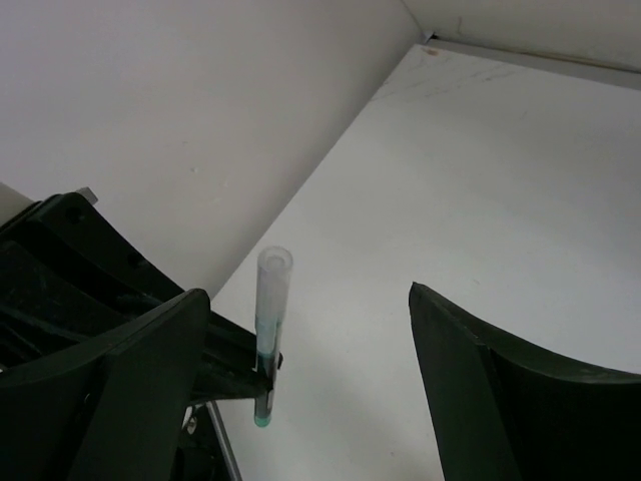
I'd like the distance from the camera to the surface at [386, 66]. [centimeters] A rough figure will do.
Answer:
75 centimeters
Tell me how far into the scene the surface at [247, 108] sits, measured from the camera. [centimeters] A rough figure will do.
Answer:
68 centimeters
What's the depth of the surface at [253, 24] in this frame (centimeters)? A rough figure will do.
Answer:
62 centimeters
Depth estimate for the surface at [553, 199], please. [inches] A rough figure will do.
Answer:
17 inches
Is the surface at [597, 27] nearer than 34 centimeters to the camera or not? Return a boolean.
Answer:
False
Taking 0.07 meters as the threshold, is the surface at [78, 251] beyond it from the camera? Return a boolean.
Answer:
True
